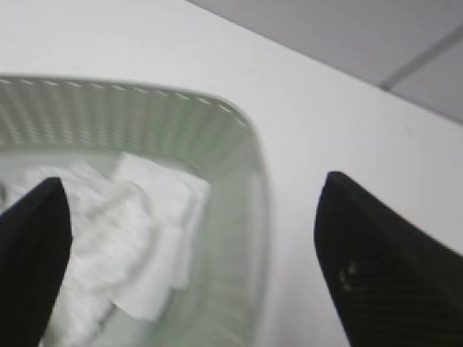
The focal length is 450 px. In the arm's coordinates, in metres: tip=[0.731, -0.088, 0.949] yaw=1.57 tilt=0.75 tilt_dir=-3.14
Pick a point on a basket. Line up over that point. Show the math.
Basket: at (228, 141)
Spot straight below the gripper: (195, 244)
Gap right in the image ≈ 0.018 m
Gap up in the image ≈ 0.047 m
Image right, in the arm's axes = (cos(yaw), sin(yaw)) = (cos(1.57), sin(1.57)) = (0.001, 1.000)
Image up, in the arm's axes = (-sin(yaw), cos(yaw)) = (-1.000, 0.001)
Move = gap right · image right + gap up · image up = 0.018 · (0.001, 1.000) + 0.047 · (-1.000, 0.001) = (-0.047, 0.018) m
New position = tip + move = (0.731, -0.088) + (-0.047, 0.018) = (0.684, -0.070) m
Distance to move = √((-0.047)² + 0.018²) = 0.050 m
Lined up before the move (within 0.02 m)? 0.050 ≥ 0.02, so no
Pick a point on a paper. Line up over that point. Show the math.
Paper: at (116, 228)
Spot straight below the gripper: (195, 244)
Gap right in the image ≈ -0.046 m
Gap up in the image ≈ 0.009 m
Image right, in the arm's axes = (cos(yaw), sin(yaw)) = (cos(1.57), sin(1.57)) = (0.001, 1.000)
Image up, in the arm's axes = (-sin(yaw), cos(yaw)) = (-1.000, 0.001)
Move = gap right · image right + gap up · image up = -0.046 · (0.001, 1.000) + 0.009 · (-1.000, 0.001) = (-0.009, -0.046) m
New position = tip + move = (0.731, -0.088) + (-0.009, -0.046) = (0.722, -0.134) m
Distance to move = √((-0.009)² + (-0.046)²) = 0.047 m
Lined up before the move (within 0.02 m)? 0.047 ≥ 0.02, so no
